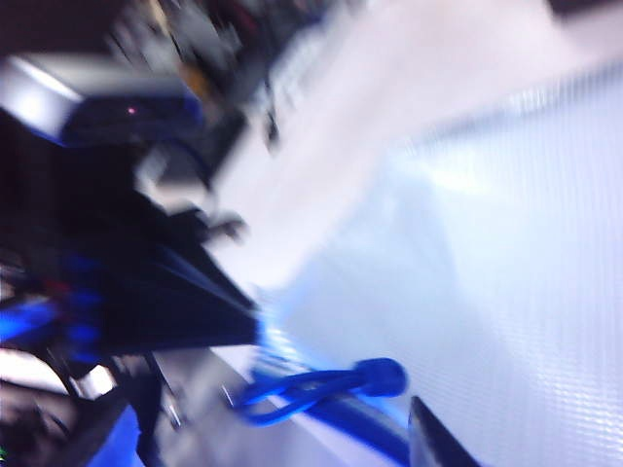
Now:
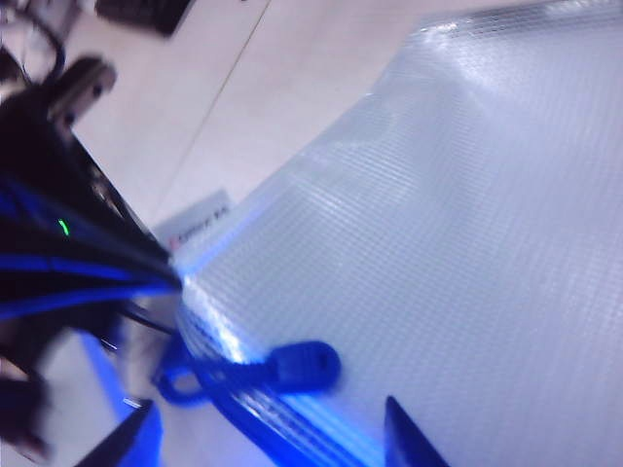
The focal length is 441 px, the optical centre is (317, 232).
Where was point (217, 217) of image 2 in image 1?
hidden
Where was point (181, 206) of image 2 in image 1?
hidden
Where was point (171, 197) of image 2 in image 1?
hidden
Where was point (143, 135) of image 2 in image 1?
hidden
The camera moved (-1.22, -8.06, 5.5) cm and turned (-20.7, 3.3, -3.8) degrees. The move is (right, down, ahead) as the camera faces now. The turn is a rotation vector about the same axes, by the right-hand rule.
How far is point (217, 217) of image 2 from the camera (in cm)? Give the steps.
In image 1: hidden, so can't triangulate
Depth ≈ 37.0 cm
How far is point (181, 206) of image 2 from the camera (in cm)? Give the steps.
In image 1: hidden, so can't triangulate
Depth ≈ 42.0 cm
